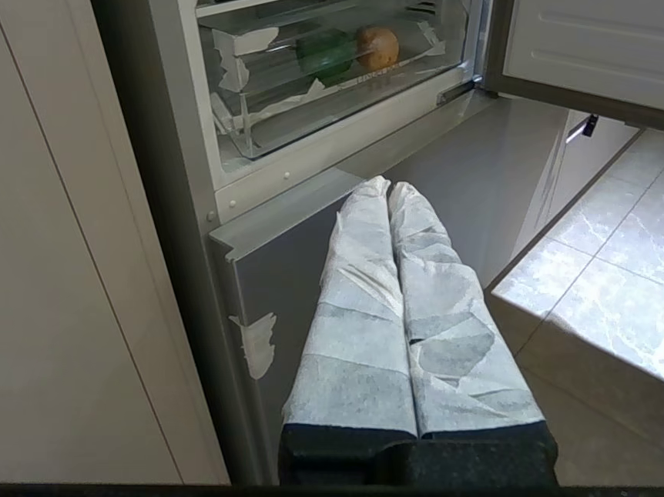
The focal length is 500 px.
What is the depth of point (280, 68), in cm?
55.6
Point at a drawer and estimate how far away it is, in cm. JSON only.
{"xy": [343, 67], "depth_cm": 65.0}
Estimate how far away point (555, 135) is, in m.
1.363
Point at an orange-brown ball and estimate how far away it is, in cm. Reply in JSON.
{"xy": [377, 47], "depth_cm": 69.3}
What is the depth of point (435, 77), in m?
0.778
